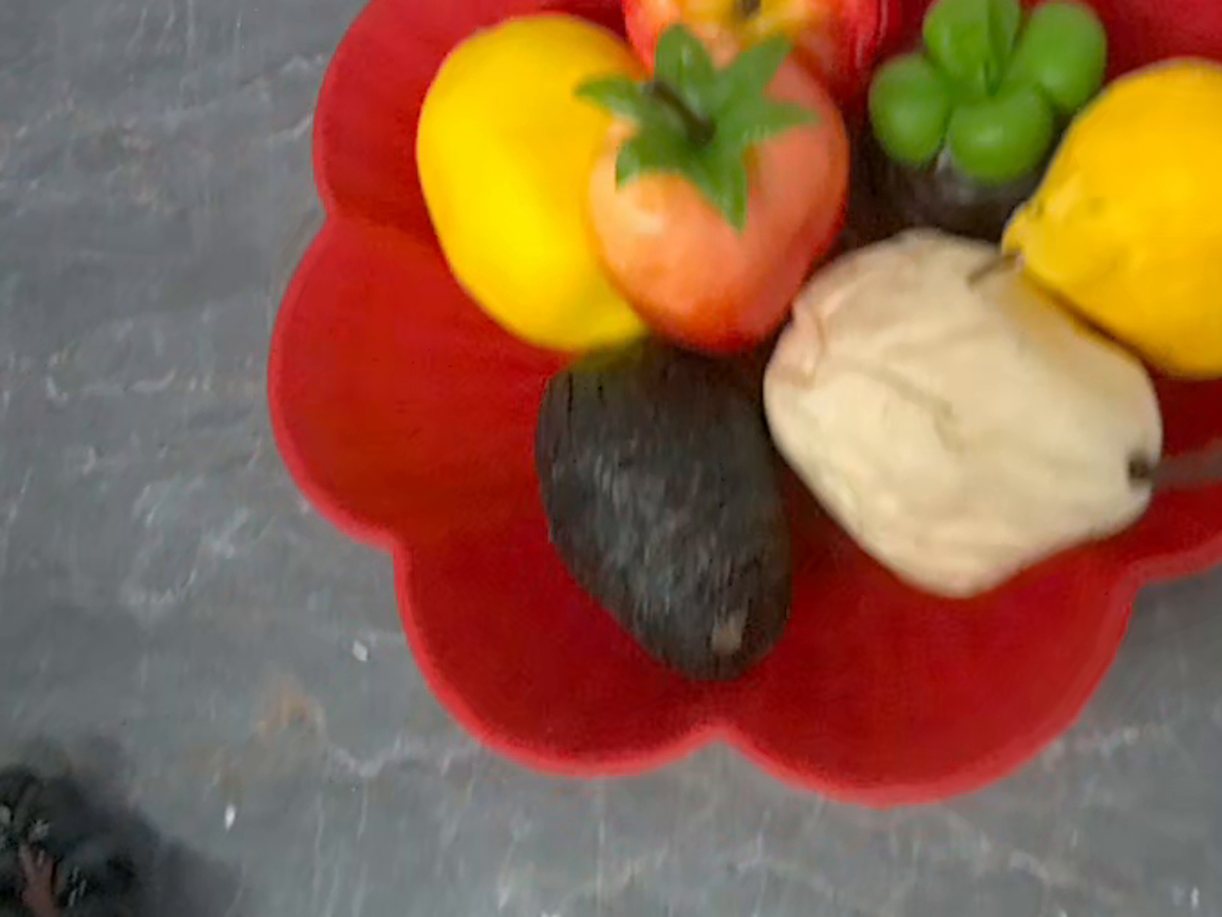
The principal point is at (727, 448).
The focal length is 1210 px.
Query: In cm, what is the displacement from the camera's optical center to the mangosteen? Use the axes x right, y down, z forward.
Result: (5.9, -7.4, 26.0)
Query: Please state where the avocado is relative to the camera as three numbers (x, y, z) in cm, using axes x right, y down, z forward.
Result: (-0.7, 0.8, 25.2)
